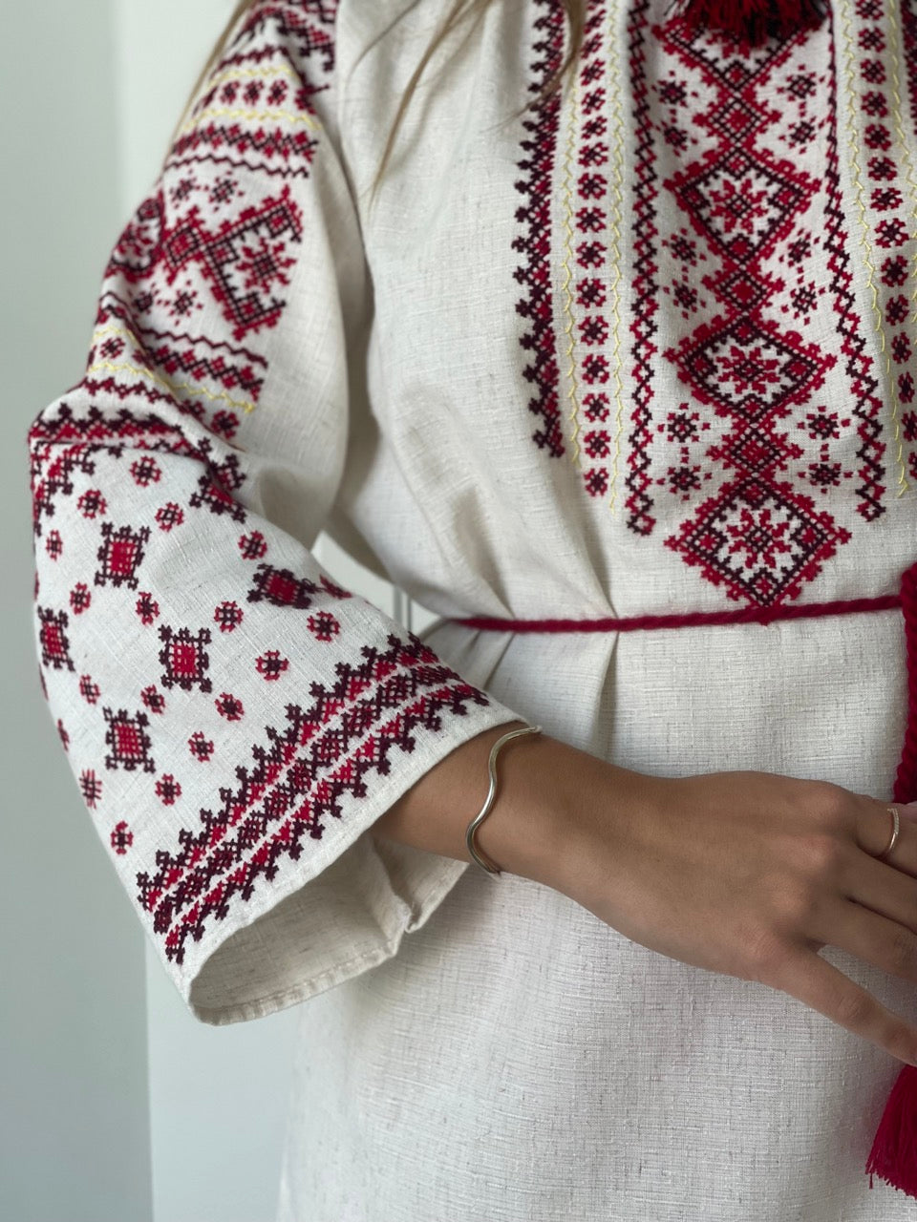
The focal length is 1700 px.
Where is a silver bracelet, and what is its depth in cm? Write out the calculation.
Pixel: (490, 799)
Opposite edges: (475, 860), (510, 729)
Size in the image = √((510 − 475)² + (860 − 729)²) = 136 px
Physical size ≈ 5.6 cm
Distance = focal length × physical size / size in the image = 1700 × 5.6 / 136 = 70.0 cm
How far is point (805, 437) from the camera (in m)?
0.758
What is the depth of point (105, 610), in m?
0.743
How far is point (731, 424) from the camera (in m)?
0.761
